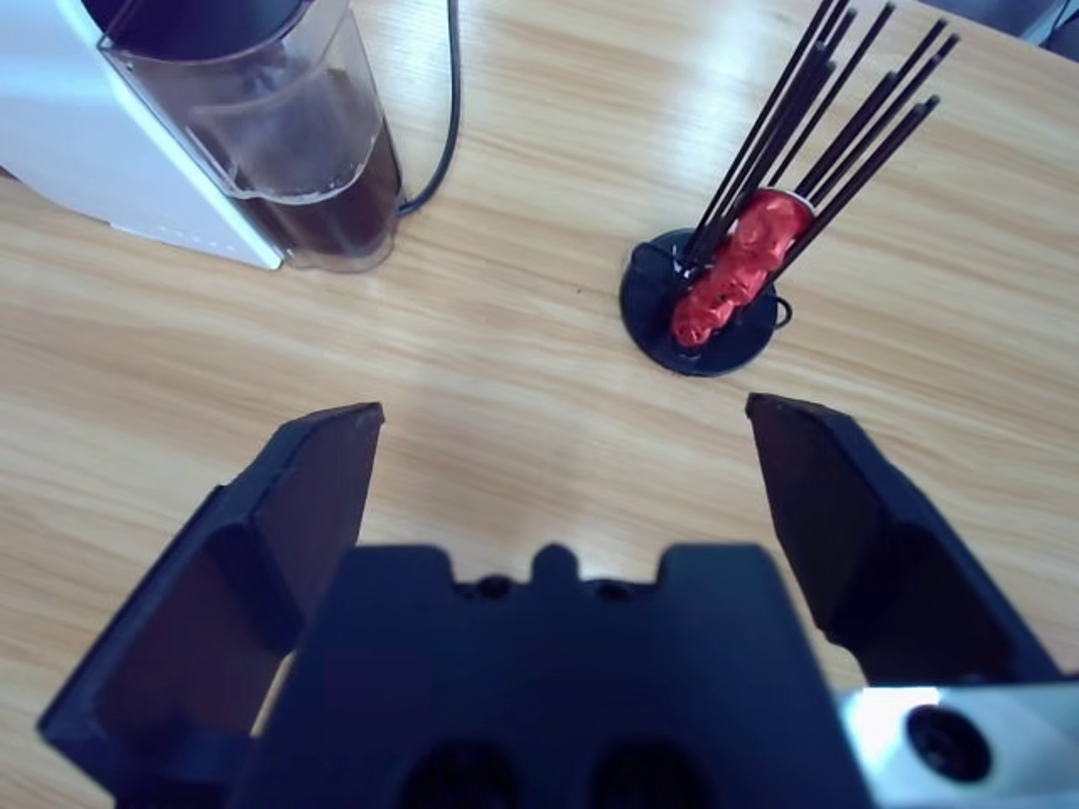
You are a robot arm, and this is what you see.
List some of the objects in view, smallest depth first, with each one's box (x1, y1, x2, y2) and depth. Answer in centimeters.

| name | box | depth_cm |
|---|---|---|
| red foil-wrapped pod | [671, 189, 814, 349] | 21.7 |
| white coffee machine | [0, 0, 401, 270] | 21.7 |

